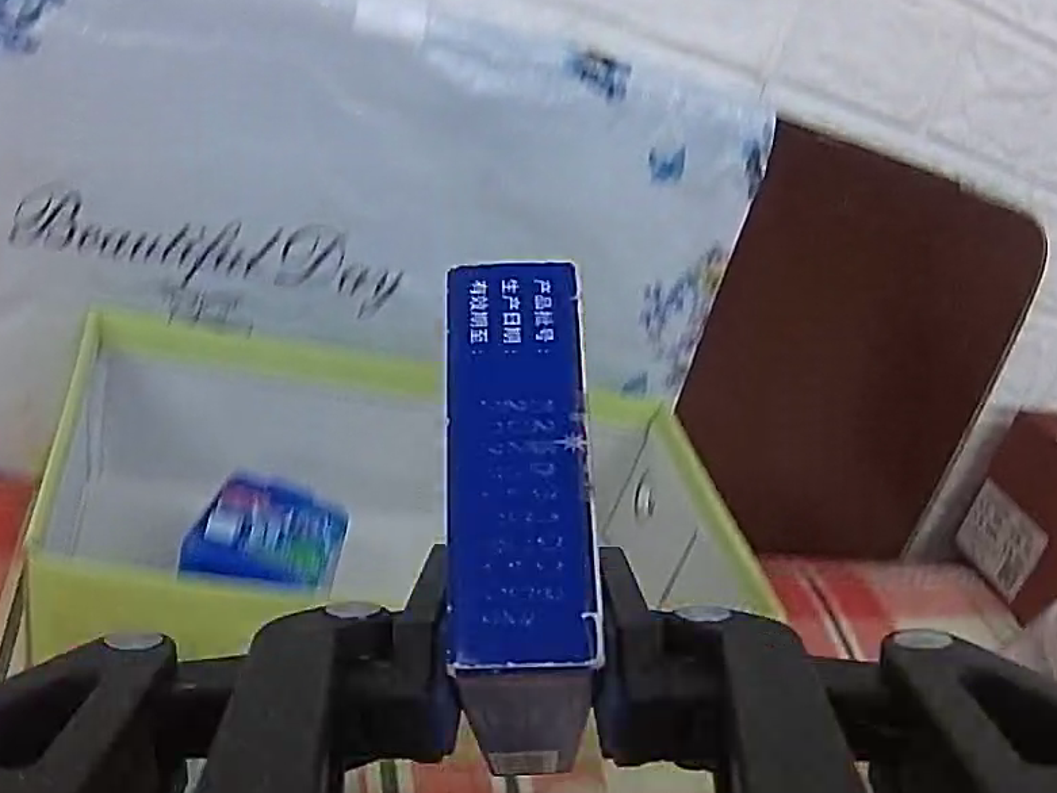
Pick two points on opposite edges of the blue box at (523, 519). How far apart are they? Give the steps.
Physical span: about 1.7 cm
Opposite edges: (445, 519), (594, 519)
Span in pixels = 594 - 445 = 149 px
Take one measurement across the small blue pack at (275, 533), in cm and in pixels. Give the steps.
Physical span: about 6.0 cm
Opposite edges: (194, 522), (344, 543)
Span in pixels = sqrt((344 - 194)^2 + (543 - 522)^2) = 151 px
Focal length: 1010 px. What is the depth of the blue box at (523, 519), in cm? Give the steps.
Distance = focal length * physical span / span in pixels = 1010 * 1.7 / 149 = 11.5 cm
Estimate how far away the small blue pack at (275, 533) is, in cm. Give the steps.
Distance = focal length * physical span / span in pixels = 1010 * 6.0 / 151 = 40.1 cm
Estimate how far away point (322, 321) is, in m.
0.446
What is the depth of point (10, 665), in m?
0.337
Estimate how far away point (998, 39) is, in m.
0.490
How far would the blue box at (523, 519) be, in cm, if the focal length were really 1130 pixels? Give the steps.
Distance = focal length * physical span / span in pixels = 1130 * 1.7 / 149 = 12.9 cm
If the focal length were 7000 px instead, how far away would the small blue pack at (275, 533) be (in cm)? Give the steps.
Distance = focal length * physical span / span in pixels = 7000 * 6.0 / 151 = 278.1 cm
